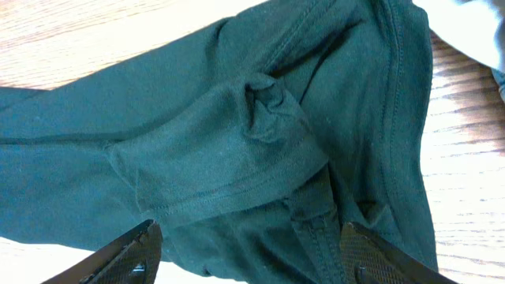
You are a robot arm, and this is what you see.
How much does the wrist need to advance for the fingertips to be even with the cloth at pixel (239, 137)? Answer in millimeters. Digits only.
98
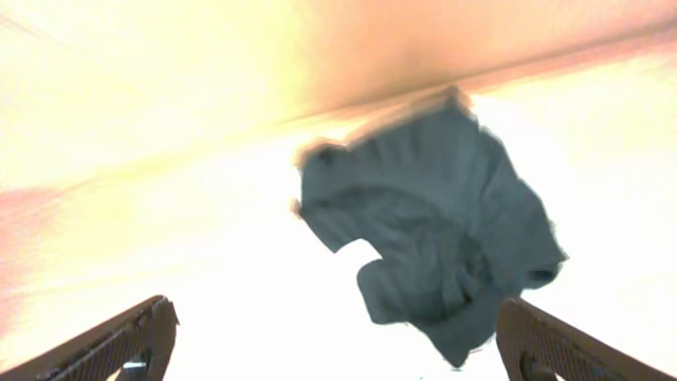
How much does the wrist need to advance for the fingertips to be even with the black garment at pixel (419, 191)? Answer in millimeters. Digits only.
188
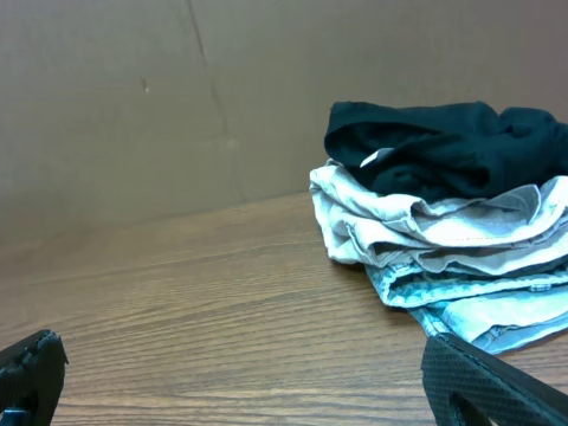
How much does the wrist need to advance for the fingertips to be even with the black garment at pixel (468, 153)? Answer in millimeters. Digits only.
223
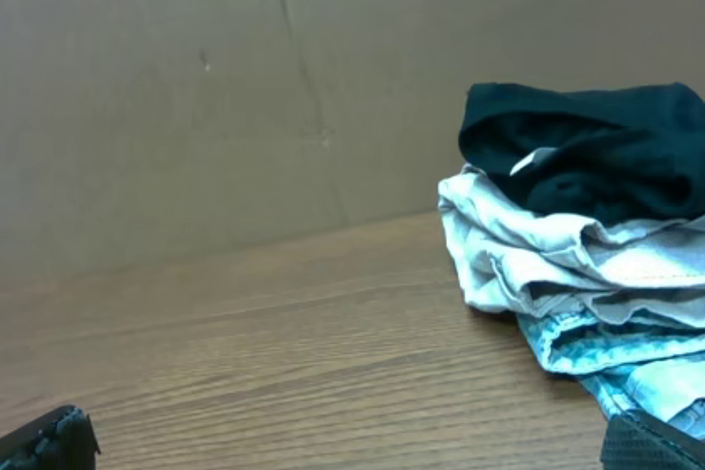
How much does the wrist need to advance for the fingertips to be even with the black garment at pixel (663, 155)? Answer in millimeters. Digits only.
224
